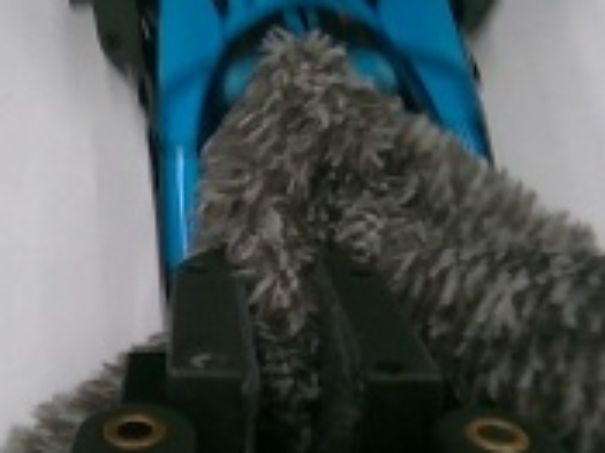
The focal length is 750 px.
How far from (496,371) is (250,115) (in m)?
0.05

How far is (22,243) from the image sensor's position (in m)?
0.15

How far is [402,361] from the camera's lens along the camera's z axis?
0.243ft

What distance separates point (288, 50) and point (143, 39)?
49 millimetres

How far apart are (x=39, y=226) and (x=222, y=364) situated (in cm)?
9.5

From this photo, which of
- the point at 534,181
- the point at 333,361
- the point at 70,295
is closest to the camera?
the point at 333,361

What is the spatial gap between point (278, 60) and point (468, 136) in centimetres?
4.5

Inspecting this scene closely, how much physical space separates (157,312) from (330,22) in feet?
0.22

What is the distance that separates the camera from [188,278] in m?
0.09

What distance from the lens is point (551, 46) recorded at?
7.31 inches

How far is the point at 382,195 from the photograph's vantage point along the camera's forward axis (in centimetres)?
10.8

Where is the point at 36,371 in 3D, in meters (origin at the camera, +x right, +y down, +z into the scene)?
(-0.052, 0.029, 0.142)

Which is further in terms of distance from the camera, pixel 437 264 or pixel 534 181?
pixel 534 181

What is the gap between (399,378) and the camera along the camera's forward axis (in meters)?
0.07

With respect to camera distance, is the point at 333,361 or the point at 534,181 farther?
the point at 534,181

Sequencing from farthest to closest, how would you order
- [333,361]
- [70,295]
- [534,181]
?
[534,181], [70,295], [333,361]

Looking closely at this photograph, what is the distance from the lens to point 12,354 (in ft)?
0.47

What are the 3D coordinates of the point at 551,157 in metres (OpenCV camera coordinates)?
(0.053, -0.015, 0.174)

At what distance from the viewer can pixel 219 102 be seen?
0.476 ft

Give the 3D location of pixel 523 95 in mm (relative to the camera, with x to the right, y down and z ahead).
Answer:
(49, -30, 180)

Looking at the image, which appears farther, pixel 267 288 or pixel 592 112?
pixel 592 112

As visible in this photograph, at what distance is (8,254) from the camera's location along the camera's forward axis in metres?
0.15

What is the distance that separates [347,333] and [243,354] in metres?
0.01
